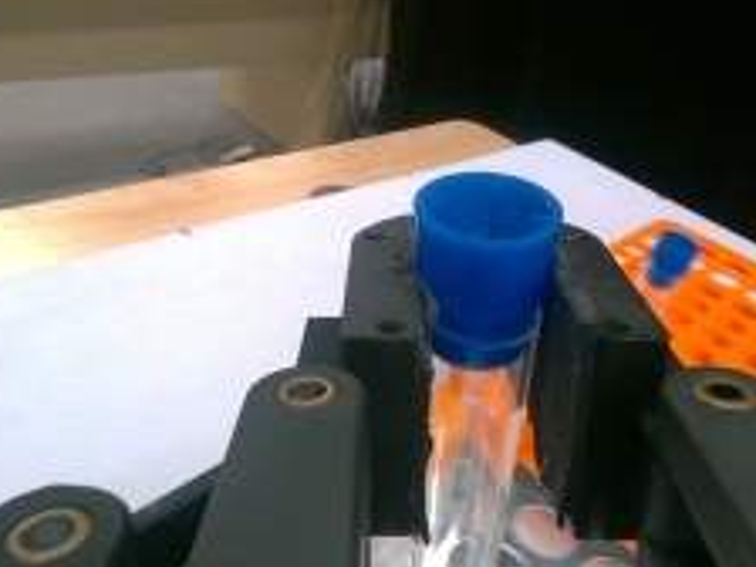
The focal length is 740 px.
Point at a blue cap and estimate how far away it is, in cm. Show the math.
Location: (487, 322)
Endpoints: (416, 267), (550, 275)
Span in pixels = √((550 - 416)² + (275 - 267)²) = 134 px
Actual span ≈ 1.8 cm
Depth = focal length · actual span / span in pixels = 740 · 1.8 / 134 = 9.9 cm
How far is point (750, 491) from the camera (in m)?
0.061
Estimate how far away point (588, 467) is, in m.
0.085
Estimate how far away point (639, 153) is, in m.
1.314
